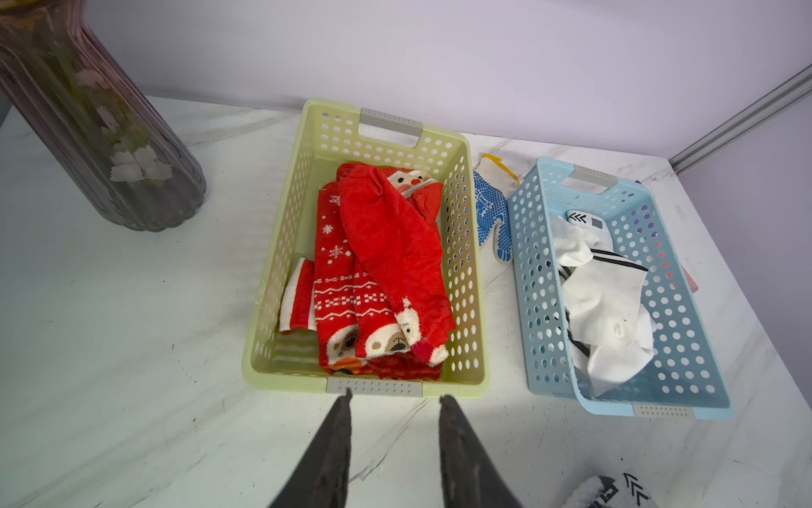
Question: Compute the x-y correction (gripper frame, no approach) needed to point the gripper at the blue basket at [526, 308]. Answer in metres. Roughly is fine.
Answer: 0.17m to the right / 0.14m down

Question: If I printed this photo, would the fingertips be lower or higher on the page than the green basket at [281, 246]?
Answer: lower

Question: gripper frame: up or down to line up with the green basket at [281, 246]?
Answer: down

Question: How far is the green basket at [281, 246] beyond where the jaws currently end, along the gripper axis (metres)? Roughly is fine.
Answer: around 0.18m

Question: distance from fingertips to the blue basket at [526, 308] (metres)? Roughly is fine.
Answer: around 0.32m

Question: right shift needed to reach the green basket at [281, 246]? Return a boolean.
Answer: false

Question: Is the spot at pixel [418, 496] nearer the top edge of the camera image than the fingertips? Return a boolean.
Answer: false

